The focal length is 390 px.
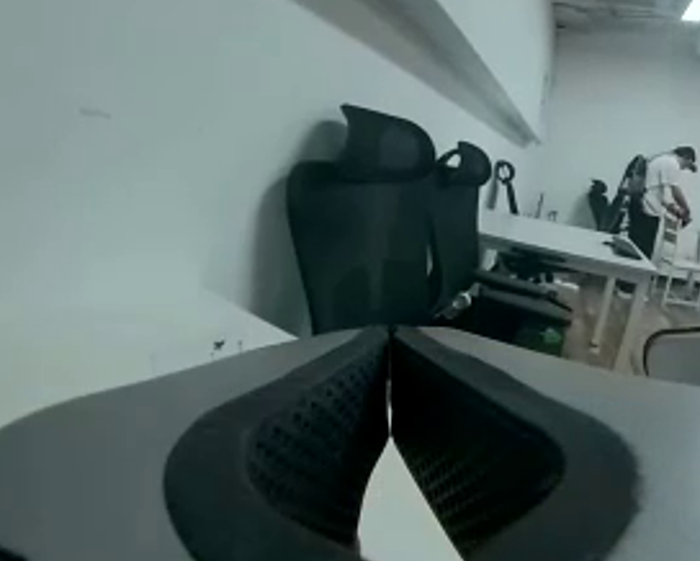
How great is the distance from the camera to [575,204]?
3.844 m

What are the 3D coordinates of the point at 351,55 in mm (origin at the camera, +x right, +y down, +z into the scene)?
(-5, -537, 828)

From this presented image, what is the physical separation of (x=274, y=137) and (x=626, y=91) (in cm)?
441.2

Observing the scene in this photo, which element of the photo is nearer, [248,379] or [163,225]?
[248,379]

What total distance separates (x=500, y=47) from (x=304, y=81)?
122.7 centimetres

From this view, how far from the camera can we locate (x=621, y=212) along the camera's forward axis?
11.979ft

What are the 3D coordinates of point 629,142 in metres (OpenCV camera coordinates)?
(3.051, -1.300, 3.419)

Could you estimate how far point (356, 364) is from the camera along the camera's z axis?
4.31 inches

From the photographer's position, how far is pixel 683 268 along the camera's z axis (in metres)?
3.375

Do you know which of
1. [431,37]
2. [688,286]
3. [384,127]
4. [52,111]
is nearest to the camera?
[52,111]

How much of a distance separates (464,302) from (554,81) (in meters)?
3.631

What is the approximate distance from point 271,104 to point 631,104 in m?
4.403

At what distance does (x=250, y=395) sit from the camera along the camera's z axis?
0.275 ft

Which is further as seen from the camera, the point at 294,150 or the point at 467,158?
the point at 467,158

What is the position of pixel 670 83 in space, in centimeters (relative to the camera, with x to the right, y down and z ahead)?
(353.6, -188.2, 302.8)

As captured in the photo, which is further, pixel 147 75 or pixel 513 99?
pixel 513 99

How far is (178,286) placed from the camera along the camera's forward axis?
0.660 metres

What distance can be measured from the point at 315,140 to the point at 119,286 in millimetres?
499

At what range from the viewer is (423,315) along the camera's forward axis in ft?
3.855

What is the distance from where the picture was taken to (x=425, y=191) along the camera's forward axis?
1138mm

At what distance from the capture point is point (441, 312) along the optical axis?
1.434 meters

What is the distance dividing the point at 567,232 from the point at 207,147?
1.990 meters

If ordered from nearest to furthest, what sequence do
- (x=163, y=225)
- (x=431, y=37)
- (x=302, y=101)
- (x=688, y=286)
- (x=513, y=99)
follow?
(x=163, y=225)
(x=302, y=101)
(x=431, y=37)
(x=513, y=99)
(x=688, y=286)
